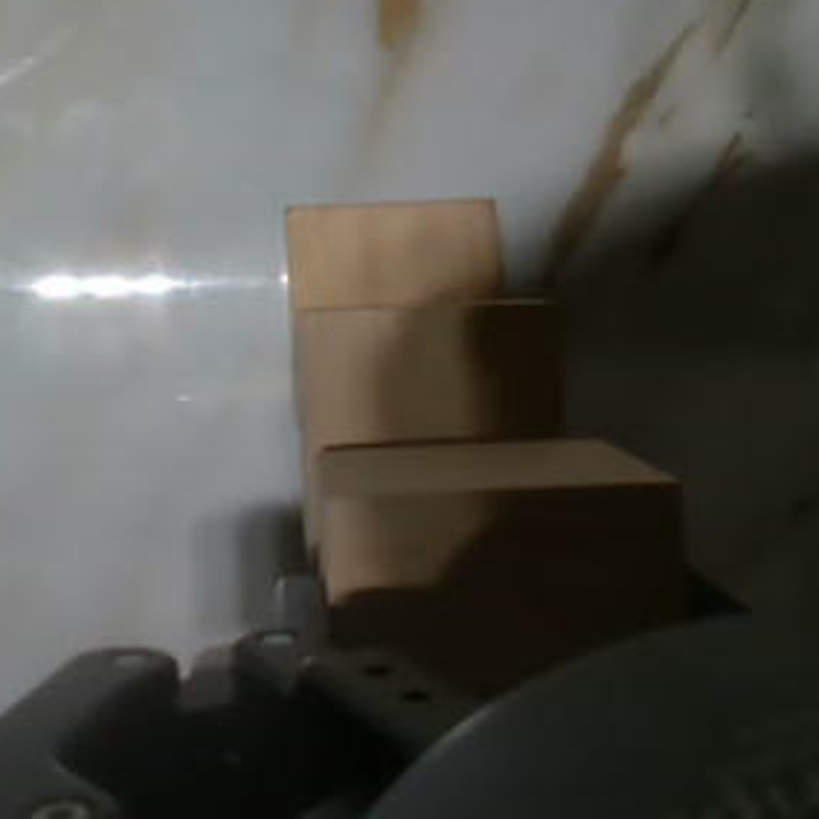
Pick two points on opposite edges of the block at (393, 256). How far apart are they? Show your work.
Real size ≈ 4.8 cm
Endpoints: (287, 261), (502, 252)
Size in the image = √((502 - 287)² + (261 - 252)²) = 215 px
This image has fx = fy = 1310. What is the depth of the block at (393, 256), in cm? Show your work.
Distance from the camera = focal length × real size / size in the image = 1310 × 4.8 / 215 = 29.2 cm
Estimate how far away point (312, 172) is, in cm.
34.3
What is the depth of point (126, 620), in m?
0.341
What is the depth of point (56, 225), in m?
0.342
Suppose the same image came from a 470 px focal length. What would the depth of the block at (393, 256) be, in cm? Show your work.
Distance from the camera = focal length × real size / size in the image = 470 × 4.8 / 215 = 10.5 cm
